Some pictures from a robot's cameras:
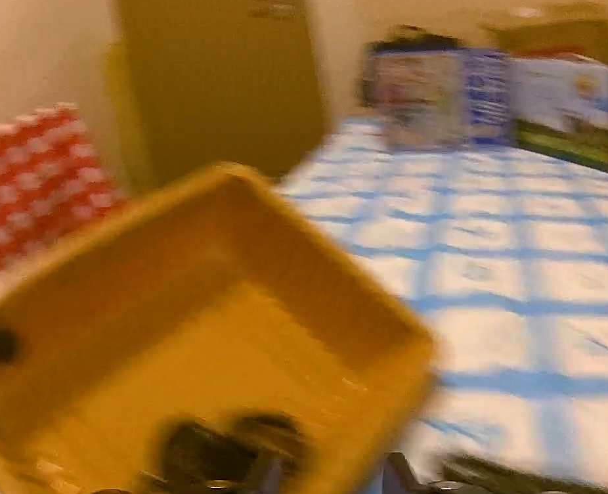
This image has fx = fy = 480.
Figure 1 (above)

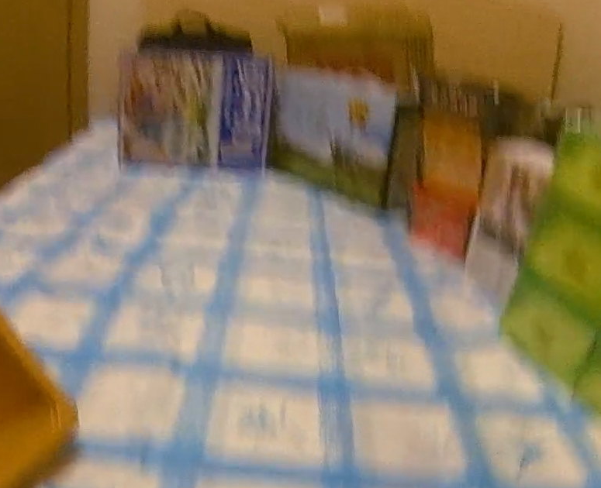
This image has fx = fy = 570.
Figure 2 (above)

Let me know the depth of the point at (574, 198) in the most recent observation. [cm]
It's about 54.4 centimeters away.

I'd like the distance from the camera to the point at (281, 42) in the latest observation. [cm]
The camera is 177.3 centimeters from the point at (281, 42) in the latest observation.

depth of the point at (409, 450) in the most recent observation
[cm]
41.3 centimeters or so.

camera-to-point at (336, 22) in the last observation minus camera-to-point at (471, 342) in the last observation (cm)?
Roughly 100.2 centimeters farther from the camera.

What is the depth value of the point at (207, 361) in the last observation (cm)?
Approximately 48.7 centimeters.

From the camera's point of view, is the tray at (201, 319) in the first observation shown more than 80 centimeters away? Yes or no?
no

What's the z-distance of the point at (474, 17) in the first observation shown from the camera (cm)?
The point at (474, 17) in the first observation shown sits about 157.5 centimeters away.

